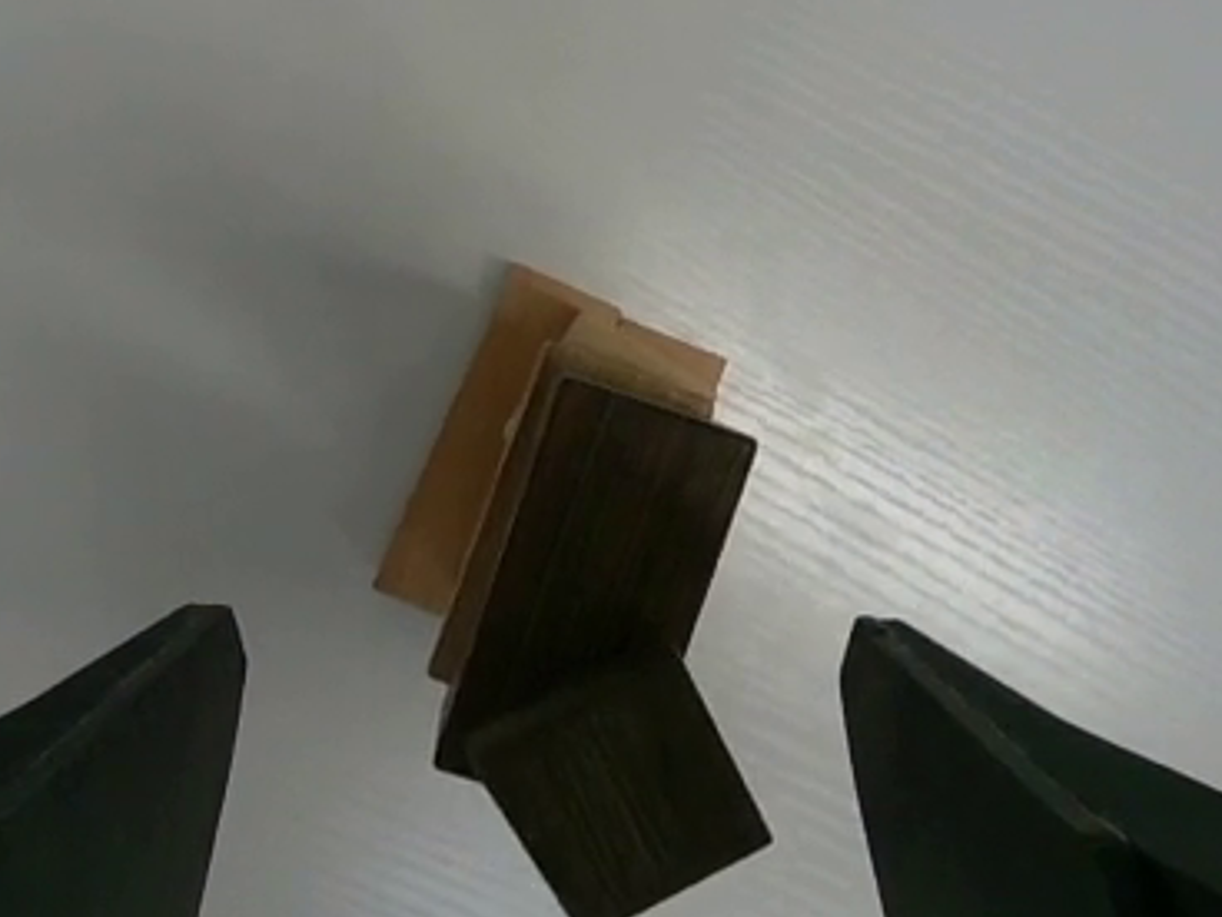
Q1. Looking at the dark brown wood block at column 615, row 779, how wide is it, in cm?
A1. Approximately 3.0 centimetres.

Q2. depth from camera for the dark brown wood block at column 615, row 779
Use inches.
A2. Approximately 6.9 inches.

